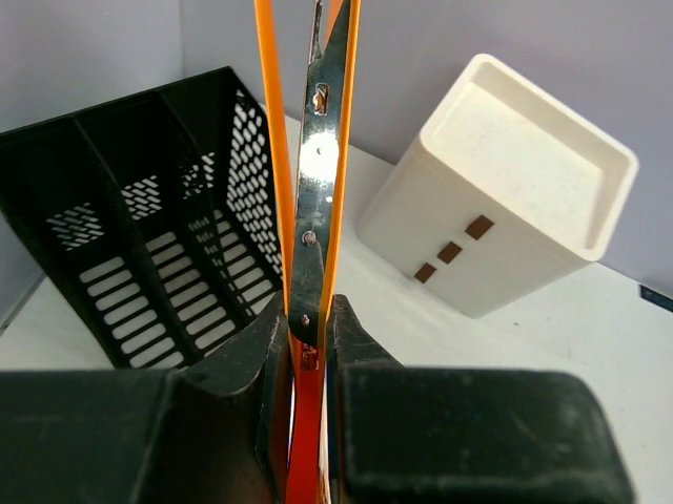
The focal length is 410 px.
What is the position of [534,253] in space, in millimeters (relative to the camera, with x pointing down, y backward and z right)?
(-3, -525, 263)

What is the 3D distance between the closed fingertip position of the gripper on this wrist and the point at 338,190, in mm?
48

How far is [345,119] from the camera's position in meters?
0.117

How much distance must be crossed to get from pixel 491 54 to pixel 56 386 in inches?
26.57

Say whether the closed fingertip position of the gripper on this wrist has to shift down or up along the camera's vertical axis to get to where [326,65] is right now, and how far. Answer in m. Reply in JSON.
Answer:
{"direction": "up", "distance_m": 0.070}

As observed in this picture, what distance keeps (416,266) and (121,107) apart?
0.472m

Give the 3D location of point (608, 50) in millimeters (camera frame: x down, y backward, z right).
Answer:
(-267, -529, 363)

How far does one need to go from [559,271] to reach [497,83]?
27.2 cm

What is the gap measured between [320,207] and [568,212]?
20.47 inches

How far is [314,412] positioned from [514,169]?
566 millimetres

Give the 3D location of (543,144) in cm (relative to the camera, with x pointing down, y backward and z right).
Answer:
(-15.6, -57.2, 30.0)

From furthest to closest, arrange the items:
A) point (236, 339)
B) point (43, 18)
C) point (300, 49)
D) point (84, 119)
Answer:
1. point (300, 49)
2. point (43, 18)
3. point (84, 119)
4. point (236, 339)

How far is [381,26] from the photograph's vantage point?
598 millimetres

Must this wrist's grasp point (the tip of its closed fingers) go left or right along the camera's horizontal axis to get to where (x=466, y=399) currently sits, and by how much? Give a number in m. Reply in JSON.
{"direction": "right", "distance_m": 0.016}

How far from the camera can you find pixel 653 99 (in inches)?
22.08

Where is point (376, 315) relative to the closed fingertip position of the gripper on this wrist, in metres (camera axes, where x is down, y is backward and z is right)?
(0.079, -0.518, 0.083)

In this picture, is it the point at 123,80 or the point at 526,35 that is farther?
the point at 123,80

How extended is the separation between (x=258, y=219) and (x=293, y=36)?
12.03 inches

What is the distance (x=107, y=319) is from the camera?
0.558m

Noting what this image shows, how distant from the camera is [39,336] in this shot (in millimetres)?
531

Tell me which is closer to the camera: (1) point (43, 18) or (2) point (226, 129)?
(1) point (43, 18)

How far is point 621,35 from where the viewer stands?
1.677ft

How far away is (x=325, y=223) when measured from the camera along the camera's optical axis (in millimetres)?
119

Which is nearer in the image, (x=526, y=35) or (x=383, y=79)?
(x=526, y=35)

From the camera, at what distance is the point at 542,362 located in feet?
2.332

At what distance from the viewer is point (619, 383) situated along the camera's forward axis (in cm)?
73.4

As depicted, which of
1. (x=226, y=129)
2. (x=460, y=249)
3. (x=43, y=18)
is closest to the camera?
(x=43, y=18)
